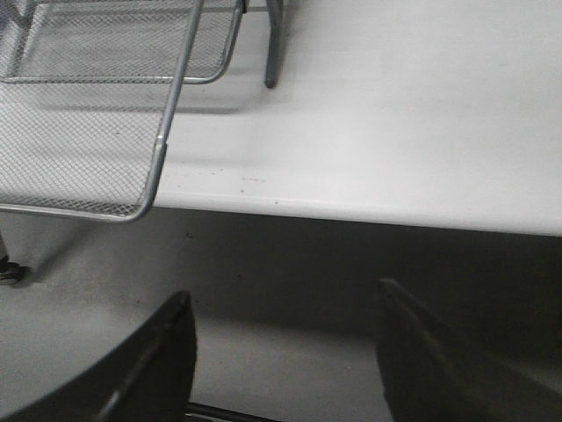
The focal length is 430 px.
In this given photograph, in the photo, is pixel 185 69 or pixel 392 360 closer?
pixel 392 360

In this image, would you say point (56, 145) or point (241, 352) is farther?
point (241, 352)

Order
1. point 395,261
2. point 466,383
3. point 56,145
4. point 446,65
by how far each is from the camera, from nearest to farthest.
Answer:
point 466,383, point 446,65, point 56,145, point 395,261

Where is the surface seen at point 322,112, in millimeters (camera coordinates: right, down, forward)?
(38, -76, 373)

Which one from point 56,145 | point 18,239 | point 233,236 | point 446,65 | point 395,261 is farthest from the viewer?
point 18,239

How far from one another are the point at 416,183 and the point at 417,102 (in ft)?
0.235

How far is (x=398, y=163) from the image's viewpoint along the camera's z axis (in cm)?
34.3

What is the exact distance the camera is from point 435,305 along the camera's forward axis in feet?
3.300

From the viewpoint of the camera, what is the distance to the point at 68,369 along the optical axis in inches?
45.20

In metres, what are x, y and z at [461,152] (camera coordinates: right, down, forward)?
(0.141, -0.037, 0.336)

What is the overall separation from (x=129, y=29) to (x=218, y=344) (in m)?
0.833

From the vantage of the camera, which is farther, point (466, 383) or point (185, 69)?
point (185, 69)

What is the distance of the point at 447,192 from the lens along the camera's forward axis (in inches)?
12.89

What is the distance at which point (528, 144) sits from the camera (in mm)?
328

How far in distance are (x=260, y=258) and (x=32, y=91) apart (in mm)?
764

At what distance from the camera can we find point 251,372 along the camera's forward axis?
3.425 feet

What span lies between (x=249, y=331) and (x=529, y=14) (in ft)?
2.969

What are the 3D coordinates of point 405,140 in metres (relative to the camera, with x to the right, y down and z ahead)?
(0.102, -0.049, 0.348)

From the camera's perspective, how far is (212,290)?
3.730 feet

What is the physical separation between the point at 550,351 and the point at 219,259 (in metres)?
0.787

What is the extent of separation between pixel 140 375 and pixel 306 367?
1017 millimetres

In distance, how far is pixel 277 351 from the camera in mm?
1047

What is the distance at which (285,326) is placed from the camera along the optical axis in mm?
1064
